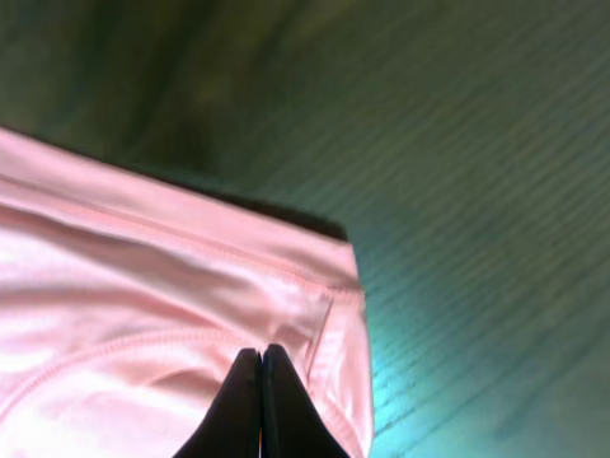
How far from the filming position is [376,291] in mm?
155

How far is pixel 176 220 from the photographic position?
0.134 metres

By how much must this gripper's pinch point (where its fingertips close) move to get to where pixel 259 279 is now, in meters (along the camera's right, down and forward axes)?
(-0.005, -0.017, 0.049)

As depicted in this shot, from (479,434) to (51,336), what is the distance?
0.176 m

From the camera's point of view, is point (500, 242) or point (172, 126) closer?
point (172, 126)

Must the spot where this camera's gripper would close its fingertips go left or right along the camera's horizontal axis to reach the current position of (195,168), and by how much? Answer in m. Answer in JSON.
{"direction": "left", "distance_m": 0.026}

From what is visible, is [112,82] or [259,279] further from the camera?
[259,279]

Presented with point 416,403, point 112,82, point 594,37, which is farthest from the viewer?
point 416,403

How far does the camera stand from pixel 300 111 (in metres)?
0.134

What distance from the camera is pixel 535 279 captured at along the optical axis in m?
0.164

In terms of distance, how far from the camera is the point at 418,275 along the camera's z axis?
156 mm

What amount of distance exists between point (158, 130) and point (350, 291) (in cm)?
8.6

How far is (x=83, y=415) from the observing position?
0.148 m

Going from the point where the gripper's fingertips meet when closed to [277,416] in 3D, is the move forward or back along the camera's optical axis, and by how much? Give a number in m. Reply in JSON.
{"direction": "back", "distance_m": 0.032}

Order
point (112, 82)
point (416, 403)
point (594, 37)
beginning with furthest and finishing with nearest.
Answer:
point (416, 403) → point (594, 37) → point (112, 82)

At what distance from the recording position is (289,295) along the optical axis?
0.146m

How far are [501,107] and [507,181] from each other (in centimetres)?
2.5

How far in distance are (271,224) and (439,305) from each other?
72 millimetres

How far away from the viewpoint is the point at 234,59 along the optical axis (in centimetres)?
12.6

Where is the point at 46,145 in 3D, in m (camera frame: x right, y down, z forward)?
(-0.082, -0.027, 0.123)

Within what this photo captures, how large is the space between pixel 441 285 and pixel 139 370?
0.380 ft

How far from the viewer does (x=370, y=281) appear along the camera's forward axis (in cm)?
15.4

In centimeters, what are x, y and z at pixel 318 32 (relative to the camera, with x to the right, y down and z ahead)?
(0.4, -6.1, 12.8)

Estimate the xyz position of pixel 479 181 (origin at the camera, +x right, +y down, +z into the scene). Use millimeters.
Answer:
(60, -17, 149)

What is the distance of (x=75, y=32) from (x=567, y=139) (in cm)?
16.4

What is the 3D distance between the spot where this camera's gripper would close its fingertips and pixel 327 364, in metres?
0.062
